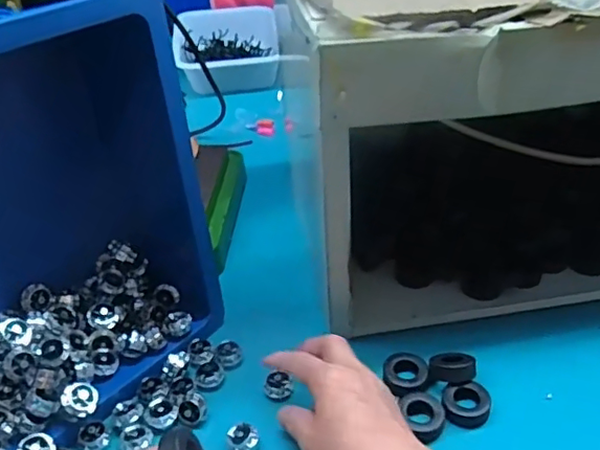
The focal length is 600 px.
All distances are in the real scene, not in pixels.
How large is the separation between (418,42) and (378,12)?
0.123 feet

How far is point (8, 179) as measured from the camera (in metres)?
0.504

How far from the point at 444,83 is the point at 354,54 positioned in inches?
2.77

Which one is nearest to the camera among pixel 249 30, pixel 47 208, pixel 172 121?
pixel 172 121

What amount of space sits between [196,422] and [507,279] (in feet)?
1.082

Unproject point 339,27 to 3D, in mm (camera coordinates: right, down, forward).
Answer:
(27, -133, 401)

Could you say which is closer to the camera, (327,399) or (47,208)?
(327,399)

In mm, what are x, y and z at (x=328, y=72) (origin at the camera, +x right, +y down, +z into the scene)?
(19, -104, 407)

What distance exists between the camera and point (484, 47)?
41.6 cm

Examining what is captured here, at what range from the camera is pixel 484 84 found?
1.406 ft

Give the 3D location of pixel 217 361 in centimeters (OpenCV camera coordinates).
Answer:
(-7.4, 12.2, 53.1)

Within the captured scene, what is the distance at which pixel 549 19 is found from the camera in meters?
0.424

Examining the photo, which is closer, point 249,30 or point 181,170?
point 181,170

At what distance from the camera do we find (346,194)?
1.518 ft

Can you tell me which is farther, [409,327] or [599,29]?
[409,327]

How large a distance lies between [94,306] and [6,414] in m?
0.116

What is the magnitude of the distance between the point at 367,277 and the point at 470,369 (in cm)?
15.5

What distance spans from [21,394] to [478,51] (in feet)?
1.396

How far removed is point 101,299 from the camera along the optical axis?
0.539 meters

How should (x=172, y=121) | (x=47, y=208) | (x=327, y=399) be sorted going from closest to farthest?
(x=327, y=399) → (x=172, y=121) → (x=47, y=208)

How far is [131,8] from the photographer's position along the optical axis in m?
0.413

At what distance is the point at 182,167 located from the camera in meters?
0.487

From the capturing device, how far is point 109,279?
1.795 feet
